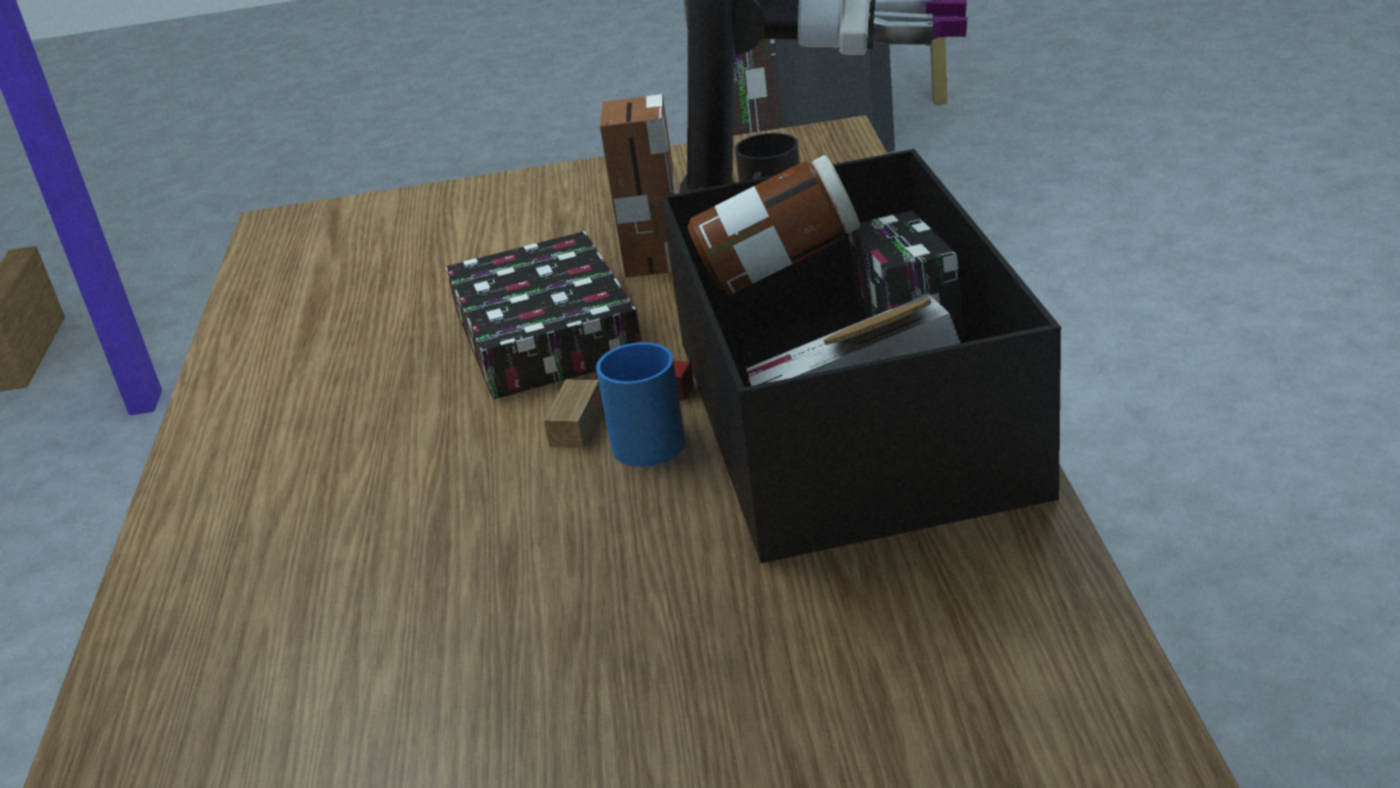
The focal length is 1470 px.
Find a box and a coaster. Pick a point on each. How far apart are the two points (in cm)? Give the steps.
Box: pixel (639, 179), depth ≈ 161.9 cm
Coaster: pixel (877, 321), depth ≈ 121.4 cm
Gap across the image ≈ 27.6 cm
Depth gap = 161.9 − 121.4 = 40.5 cm
Straight-line distance = √(gap across the image² + depth gap²) = √(27.6² + 40.5²) = 49.0 cm
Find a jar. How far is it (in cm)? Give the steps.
Pixel: (773, 225)
Edges: (702, 260), (844, 189)
Apparent size = √((844 − 702)² + (260 − 189)²) = 159 px
Physical size ≈ 14.5 cm
Depth = focal length × physical size / apparent size = 1470 × 14.5 / 159 = 134.1 cm
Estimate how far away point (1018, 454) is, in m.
1.213
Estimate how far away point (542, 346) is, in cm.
148.2
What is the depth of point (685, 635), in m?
1.159
